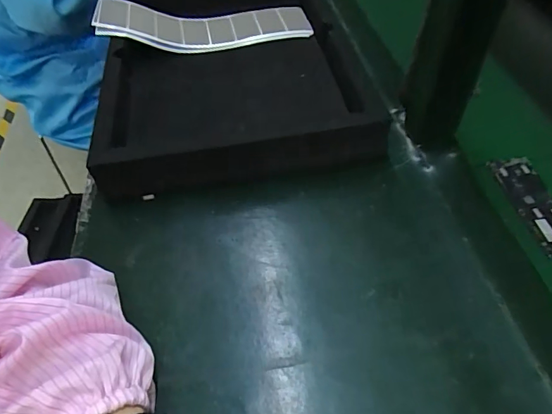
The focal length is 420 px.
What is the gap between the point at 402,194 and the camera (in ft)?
1.338

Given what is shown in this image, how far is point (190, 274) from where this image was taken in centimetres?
36.8

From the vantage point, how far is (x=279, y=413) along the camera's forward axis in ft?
0.946

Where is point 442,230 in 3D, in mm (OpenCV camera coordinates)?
(148, 21, 372)

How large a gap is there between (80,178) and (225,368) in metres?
1.188

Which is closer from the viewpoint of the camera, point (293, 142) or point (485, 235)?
point (485, 235)

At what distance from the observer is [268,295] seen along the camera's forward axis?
0.348m

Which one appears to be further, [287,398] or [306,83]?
[306,83]

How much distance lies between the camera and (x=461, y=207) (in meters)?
0.385

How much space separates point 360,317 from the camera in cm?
33.2

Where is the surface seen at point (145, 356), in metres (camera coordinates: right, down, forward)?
(-0.089, 0.101, 0.287)

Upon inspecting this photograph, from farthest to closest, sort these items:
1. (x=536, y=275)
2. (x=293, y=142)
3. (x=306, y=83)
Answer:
1. (x=306, y=83)
2. (x=293, y=142)
3. (x=536, y=275)

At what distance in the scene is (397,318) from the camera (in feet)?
1.086

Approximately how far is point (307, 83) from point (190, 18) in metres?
0.241

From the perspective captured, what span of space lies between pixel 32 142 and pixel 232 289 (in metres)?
1.635

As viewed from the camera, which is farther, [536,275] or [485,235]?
[485,235]

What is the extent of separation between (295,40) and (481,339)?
18.14 inches

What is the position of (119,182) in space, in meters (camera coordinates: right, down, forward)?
(-0.152, -0.024, 0.411)

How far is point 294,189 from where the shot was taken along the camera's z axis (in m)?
0.417

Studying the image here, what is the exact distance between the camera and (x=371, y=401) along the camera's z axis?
0.293 meters

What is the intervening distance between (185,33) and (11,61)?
327mm

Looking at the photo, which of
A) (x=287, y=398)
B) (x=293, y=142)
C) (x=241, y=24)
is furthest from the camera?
(x=241, y=24)

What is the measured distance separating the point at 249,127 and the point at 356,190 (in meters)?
0.157
